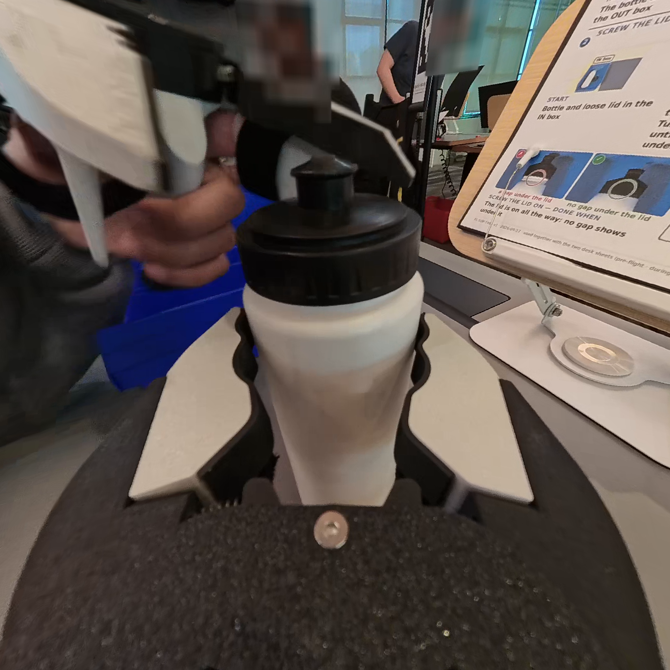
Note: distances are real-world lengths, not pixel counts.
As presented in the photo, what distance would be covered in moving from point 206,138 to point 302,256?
112mm

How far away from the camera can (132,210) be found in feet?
0.429

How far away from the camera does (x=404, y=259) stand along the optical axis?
86mm

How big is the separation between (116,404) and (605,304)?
1.517 feet

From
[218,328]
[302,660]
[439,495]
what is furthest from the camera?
[218,328]

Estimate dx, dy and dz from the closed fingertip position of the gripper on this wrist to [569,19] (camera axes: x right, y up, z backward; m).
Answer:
(0.206, 0.266, -0.103)

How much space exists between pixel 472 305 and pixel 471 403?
0.389m

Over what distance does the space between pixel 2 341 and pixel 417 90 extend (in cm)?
114.2

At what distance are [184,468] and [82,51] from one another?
0.080 m

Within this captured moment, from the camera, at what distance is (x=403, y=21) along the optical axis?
14.572ft

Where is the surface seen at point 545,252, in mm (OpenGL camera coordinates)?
(173, 68, -231)

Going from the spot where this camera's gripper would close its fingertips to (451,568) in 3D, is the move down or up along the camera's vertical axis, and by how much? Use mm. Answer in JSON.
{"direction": "down", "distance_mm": 48}

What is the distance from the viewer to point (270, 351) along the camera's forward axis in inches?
4.06

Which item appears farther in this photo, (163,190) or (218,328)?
(218,328)

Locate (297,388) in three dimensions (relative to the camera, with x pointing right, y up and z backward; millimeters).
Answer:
(-14, -21, -108)

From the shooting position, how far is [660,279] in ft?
0.610

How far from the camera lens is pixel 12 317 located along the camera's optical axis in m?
0.195

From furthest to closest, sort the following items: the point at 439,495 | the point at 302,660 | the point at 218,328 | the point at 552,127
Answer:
1. the point at 552,127
2. the point at 218,328
3. the point at 439,495
4. the point at 302,660

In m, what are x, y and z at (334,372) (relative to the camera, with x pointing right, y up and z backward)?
(0.000, -0.013, -0.098)

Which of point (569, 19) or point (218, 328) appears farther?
point (569, 19)

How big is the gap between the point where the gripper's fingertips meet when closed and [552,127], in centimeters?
27.7

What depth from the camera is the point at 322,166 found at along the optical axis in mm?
84

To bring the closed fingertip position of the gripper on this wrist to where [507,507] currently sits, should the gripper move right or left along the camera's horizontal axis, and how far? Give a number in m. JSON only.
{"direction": "right", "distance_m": 0.035}

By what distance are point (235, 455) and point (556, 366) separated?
0.362 m

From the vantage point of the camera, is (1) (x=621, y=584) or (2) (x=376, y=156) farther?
(2) (x=376, y=156)

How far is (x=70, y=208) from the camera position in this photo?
4.38 inches

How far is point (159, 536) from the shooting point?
51 millimetres
